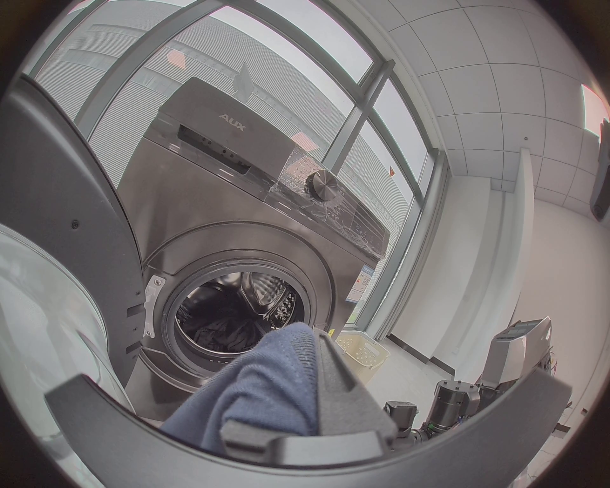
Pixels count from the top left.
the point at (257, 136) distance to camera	0.7 feet
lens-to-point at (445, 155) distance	6.1 feet
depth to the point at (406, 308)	6.8 feet
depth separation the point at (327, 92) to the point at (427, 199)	3.1 feet
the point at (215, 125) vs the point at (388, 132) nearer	The point at (215, 125)
